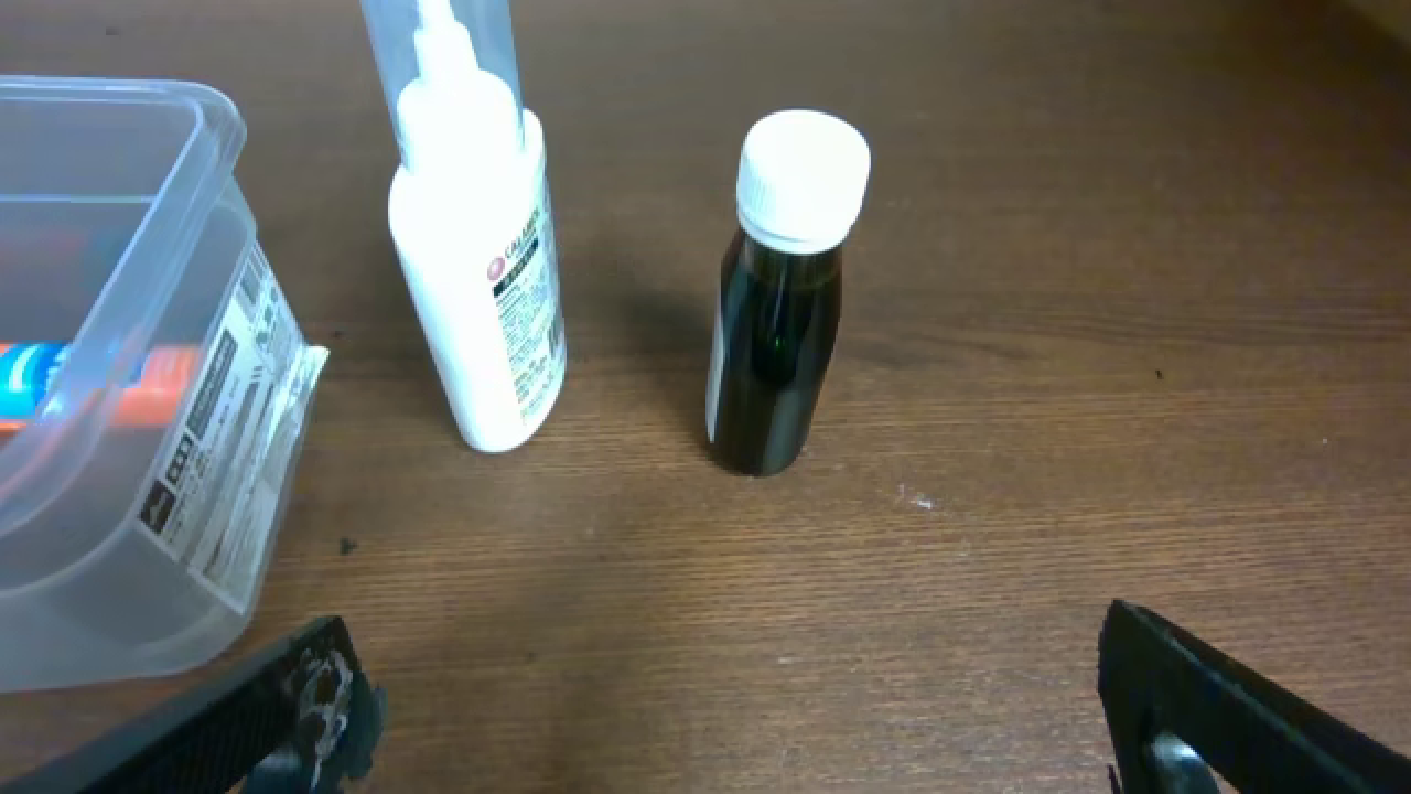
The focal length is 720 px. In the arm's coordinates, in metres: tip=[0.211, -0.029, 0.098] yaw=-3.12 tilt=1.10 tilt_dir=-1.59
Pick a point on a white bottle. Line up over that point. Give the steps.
White bottle: pixel (475, 285)
Where the gripper would land: below the image
Gap right in the image ≈ -0.055 m
Gap up in the image ≈ 0.100 m
Image right, in the arm's axes = (cos(yaw), sin(yaw)) = (cos(-3.12), sin(-3.12)) = (-1.000, -0.022)
Image up, in the arm's axes = (-sin(yaw), cos(yaw)) = (0.022, -1.000)
Move = gap right * image right + gap up * image up = -0.055 * (-1.000, -0.022) + 0.100 * (0.022, -1.000) = (0.057, -0.099) m
New position = tip + move = (0.211, -0.029) + (0.057, -0.099) = (0.268, -0.128) m
Distance to move = sqrt(0.057^2 + (-0.099)^2) = 0.114 m
Lined up before the move (within 0.02 m)? 0.114 >= 0.02, so no
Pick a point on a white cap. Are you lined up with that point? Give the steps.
White cap: pixel (803, 181)
Where the gripper would land: below the image
Gap right in the image ≈ 0.023 m
Gap up in the image ≈ 0.106 m
Image right, in the arm's axes = (cos(yaw), sin(yaw)) = (cos(-3.12), sin(-3.12)) = (-1.000, -0.022)
Image up, in the arm's axes = (-sin(yaw), cos(yaw)) = (0.022, -1.000)
Move = gap right * image right + gap up * image up = 0.023 * (-1.000, -0.022) + 0.106 * (0.022, -1.000) = (-0.021, -0.107) m
New position = tip + move = (0.211, -0.029) + (-0.021, -0.107) = (0.190, -0.136) m
Distance to move = sqrt((-0.021)^2 + (-0.107)^2) = 0.109 m
Lined up (within 0.02 m)? 0.109 >= 0.02, so no
